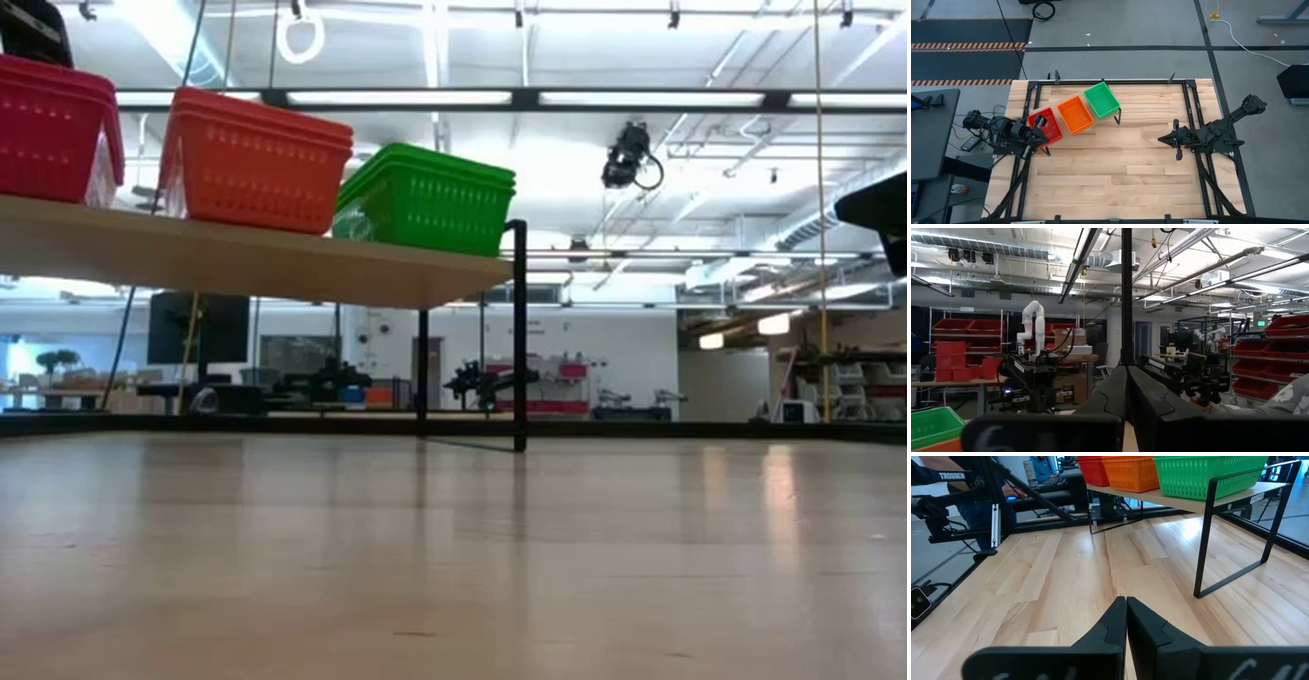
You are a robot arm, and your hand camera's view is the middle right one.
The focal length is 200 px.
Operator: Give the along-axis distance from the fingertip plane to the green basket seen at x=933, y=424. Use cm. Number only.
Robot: 14
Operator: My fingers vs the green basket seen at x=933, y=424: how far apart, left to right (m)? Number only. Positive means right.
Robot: -0.28
